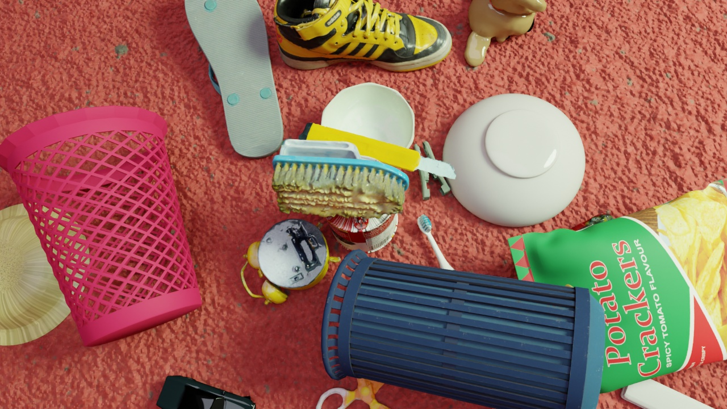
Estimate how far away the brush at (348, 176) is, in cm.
53.0
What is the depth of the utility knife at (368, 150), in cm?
61.2
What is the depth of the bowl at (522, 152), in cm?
64.0
